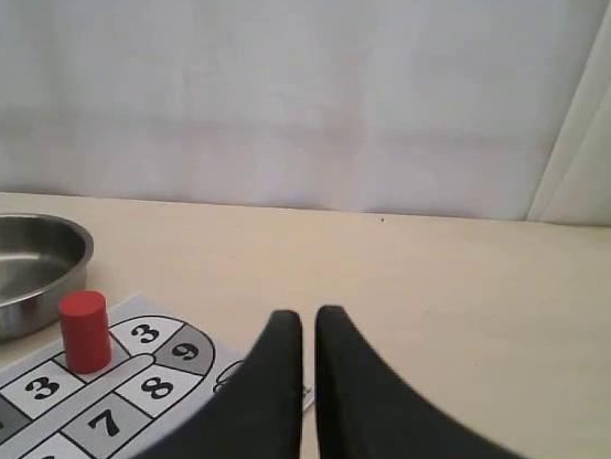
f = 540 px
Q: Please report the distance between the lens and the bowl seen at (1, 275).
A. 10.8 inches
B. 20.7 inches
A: B. 20.7 inches
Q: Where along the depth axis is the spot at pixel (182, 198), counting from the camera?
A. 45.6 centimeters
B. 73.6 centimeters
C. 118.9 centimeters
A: B. 73.6 centimeters
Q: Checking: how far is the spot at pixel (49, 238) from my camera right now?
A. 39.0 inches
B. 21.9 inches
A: B. 21.9 inches
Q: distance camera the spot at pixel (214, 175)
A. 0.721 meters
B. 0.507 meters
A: A. 0.721 meters
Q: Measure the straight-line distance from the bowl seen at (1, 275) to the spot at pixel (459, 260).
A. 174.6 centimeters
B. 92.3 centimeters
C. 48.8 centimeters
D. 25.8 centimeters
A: C. 48.8 centimeters
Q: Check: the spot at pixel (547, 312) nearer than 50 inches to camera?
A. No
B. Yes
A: B. Yes
